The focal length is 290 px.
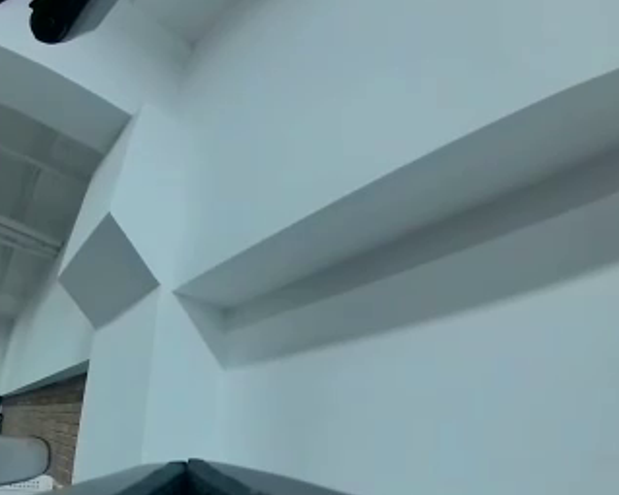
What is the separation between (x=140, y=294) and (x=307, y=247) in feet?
1.257

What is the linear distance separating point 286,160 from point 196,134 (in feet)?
1.531

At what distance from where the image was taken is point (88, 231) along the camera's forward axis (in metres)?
0.580

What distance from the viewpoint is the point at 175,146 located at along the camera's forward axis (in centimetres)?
83.0

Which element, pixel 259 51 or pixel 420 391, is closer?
pixel 420 391

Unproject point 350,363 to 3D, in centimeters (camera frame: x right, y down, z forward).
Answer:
(7.4, 18.2, 47.1)

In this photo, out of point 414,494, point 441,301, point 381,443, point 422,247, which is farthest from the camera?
point 422,247

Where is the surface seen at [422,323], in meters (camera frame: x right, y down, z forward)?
(0.171, 0.104, 0.450)

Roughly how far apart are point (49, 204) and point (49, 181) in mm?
309

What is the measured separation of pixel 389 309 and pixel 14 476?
19.57 inches

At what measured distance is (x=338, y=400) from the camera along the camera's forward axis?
44.7cm

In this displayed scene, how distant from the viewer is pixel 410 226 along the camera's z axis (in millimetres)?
510

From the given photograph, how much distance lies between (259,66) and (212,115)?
7.53 inches

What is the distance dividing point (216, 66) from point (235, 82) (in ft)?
1.001

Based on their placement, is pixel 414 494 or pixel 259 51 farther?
pixel 259 51

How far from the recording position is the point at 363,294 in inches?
20.49

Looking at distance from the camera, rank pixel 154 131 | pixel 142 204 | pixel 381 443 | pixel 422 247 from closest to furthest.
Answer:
pixel 381 443 → pixel 422 247 → pixel 142 204 → pixel 154 131

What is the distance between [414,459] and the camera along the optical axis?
35.4 centimetres

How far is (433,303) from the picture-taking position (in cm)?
45.6

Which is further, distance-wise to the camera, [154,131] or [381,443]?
[154,131]

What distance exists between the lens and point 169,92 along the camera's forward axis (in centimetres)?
112.0

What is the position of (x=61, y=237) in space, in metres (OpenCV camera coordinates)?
(-2.393, -0.232, 2.253)

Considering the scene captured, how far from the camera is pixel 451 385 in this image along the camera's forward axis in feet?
1.269
